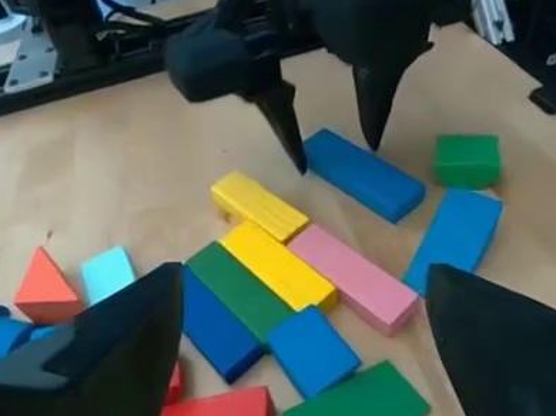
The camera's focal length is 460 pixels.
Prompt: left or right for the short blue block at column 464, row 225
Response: right

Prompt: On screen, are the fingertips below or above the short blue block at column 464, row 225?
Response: below

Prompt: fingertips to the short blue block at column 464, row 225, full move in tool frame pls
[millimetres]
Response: 97 to the right, 36 down and 133 forward

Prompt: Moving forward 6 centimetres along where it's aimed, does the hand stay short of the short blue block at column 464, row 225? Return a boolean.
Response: true

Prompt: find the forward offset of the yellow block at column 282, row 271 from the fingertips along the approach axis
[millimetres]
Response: 130

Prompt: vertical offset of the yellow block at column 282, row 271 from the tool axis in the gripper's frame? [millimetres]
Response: 61 down

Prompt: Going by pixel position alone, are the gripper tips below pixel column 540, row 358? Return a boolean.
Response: false

